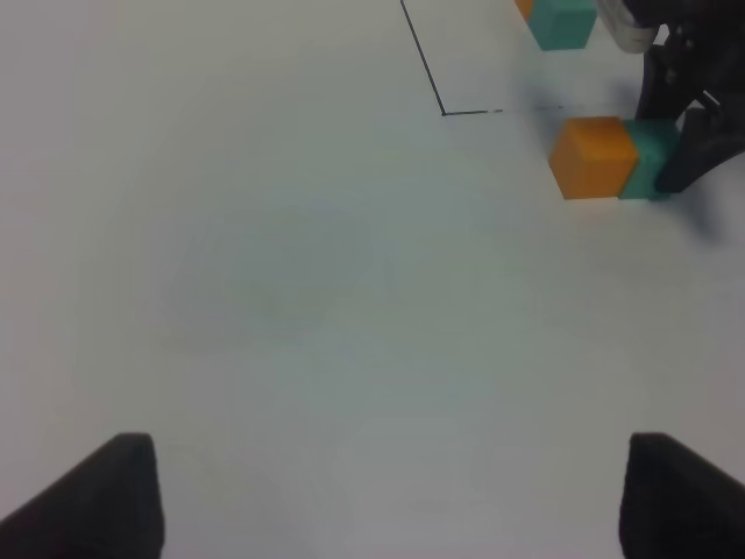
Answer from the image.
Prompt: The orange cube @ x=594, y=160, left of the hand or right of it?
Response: The orange cube @ x=594, y=160? right.

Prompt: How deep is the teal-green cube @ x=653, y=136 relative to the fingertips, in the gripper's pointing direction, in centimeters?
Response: About 37.3 centimeters.

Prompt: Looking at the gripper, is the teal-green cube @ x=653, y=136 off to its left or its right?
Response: Right, I think.

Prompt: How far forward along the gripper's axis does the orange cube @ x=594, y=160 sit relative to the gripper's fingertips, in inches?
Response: The orange cube @ x=594, y=160 is 14.2 inches ahead.

